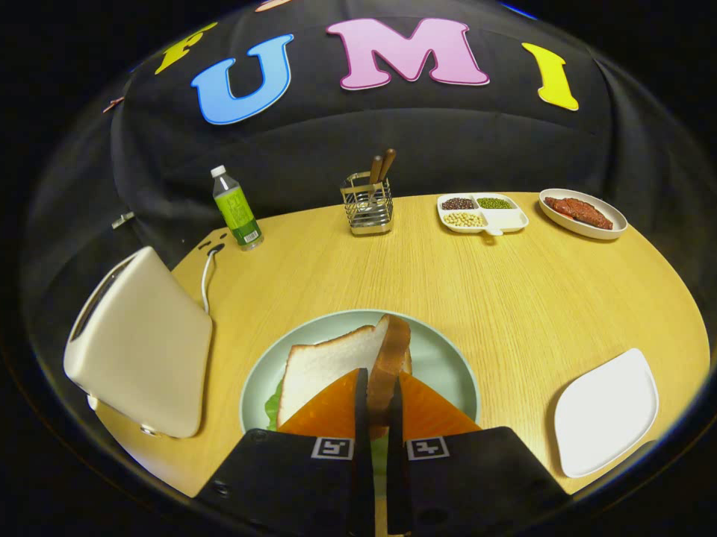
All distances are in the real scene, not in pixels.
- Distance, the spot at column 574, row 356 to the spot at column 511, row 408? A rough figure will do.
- 9 cm
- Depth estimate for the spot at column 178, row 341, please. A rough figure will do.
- 20 cm
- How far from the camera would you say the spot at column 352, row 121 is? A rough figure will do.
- 47 cm
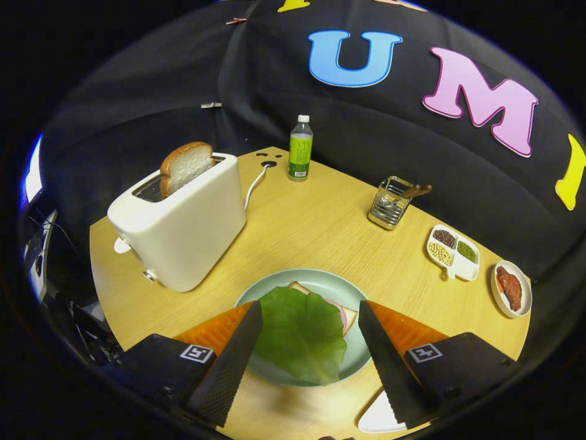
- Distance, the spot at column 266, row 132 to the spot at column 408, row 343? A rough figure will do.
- 90 cm
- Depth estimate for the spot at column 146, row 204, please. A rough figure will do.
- 19 cm
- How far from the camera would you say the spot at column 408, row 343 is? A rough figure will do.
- 7 cm
